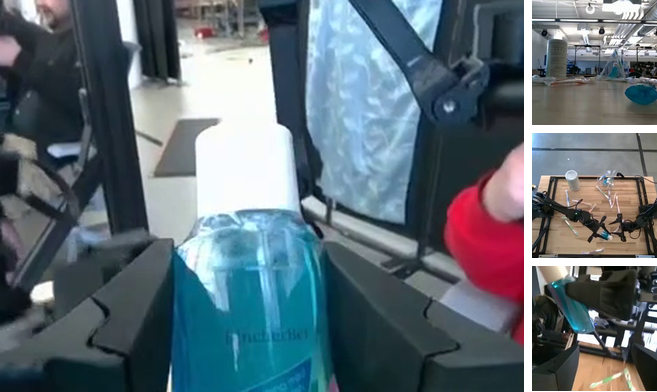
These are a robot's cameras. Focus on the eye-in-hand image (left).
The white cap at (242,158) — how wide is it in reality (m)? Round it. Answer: About 0.02 metres.
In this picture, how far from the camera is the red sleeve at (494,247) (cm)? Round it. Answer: About 50 centimetres.
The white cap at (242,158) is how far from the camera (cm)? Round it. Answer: About 10 centimetres.
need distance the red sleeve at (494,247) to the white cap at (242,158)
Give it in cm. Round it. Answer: About 51 centimetres.
